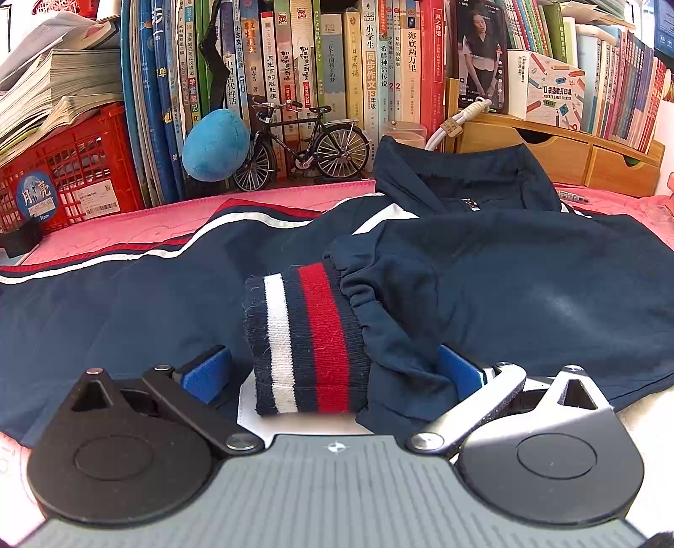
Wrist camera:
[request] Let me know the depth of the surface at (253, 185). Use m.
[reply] 0.338 meters
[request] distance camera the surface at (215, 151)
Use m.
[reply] 0.273 meters
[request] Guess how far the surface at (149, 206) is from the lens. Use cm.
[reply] 31.6 centimeters
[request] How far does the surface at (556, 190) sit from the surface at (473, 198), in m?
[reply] 0.158 meters
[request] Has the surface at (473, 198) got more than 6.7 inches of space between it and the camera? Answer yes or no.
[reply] yes
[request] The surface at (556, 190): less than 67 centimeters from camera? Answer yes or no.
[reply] yes
